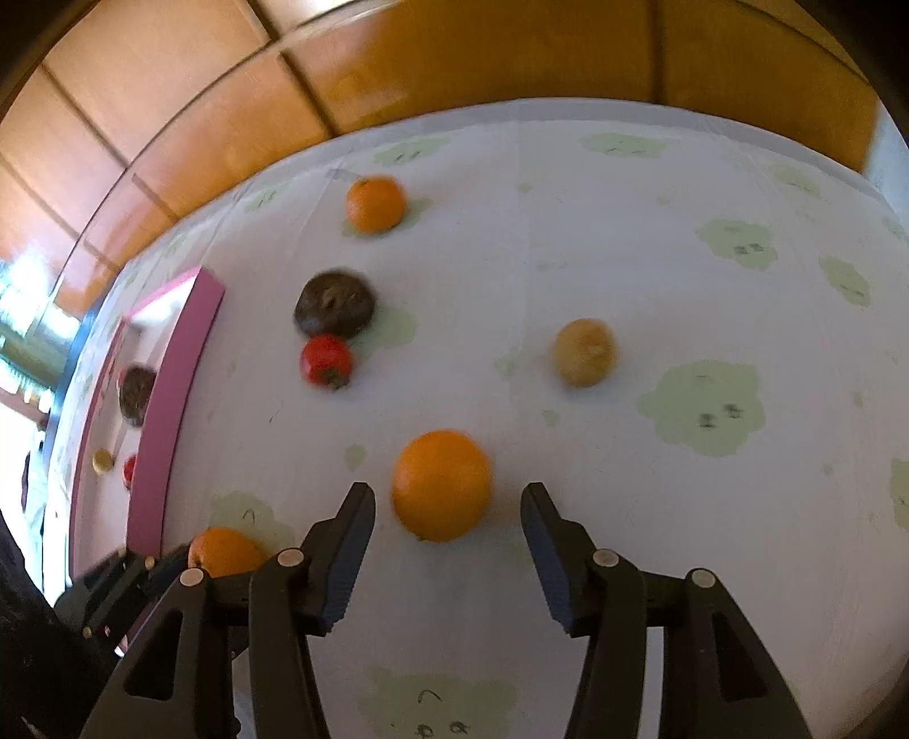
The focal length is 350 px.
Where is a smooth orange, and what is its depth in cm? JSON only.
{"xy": [442, 485], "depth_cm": 11.0}
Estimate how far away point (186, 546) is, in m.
0.130
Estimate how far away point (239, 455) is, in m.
0.173
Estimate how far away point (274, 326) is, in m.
0.204
